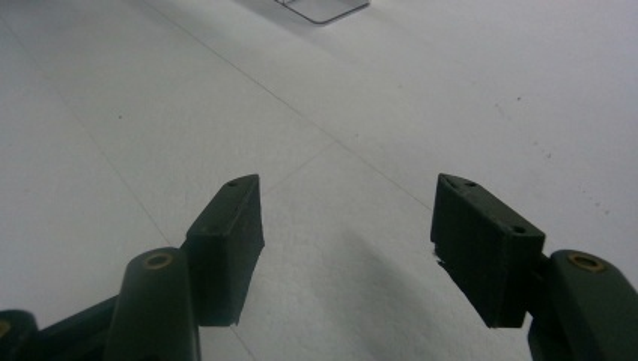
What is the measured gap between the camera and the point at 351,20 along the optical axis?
24.9 cm

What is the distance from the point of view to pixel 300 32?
0.238 metres

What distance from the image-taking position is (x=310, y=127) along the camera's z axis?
18.0 cm

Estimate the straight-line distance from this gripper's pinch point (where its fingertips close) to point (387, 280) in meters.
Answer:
0.041

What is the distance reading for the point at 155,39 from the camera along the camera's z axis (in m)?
0.233

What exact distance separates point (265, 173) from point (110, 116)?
0.100 m

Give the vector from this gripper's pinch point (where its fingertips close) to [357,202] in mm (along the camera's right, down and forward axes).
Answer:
(9, 4, 38)

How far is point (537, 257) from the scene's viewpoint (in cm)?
6.7

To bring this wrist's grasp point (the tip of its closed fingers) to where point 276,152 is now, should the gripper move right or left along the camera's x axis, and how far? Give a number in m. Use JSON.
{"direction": "left", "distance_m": 0.031}

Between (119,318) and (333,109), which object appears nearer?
(119,318)

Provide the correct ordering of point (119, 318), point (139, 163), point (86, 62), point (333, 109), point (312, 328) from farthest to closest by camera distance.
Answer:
point (86, 62), point (333, 109), point (139, 163), point (312, 328), point (119, 318)

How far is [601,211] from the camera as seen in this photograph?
148 millimetres

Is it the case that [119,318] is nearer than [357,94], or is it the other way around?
[119,318]

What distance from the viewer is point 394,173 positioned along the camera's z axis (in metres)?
0.161

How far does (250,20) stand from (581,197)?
0.785ft

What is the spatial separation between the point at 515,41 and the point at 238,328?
257 millimetres

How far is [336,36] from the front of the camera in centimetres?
23.5

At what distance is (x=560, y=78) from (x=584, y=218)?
0.356ft

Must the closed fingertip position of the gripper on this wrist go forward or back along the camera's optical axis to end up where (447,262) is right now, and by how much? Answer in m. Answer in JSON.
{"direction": "back", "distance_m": 0.020}

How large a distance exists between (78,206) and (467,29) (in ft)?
0.885

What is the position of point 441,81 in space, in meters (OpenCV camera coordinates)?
(0.077, -0.062, 0.205)

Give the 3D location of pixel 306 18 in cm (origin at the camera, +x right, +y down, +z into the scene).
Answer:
(-0.9, -12.4, 25.0)

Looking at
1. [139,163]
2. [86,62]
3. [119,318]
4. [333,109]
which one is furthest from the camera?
[86,62]

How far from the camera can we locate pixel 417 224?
0.144 m

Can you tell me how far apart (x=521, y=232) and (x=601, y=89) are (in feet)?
0.653

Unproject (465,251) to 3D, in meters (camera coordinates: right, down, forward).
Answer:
(0.037, 0.018, 0.082)

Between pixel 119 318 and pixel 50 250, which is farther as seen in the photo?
pixel 50 250
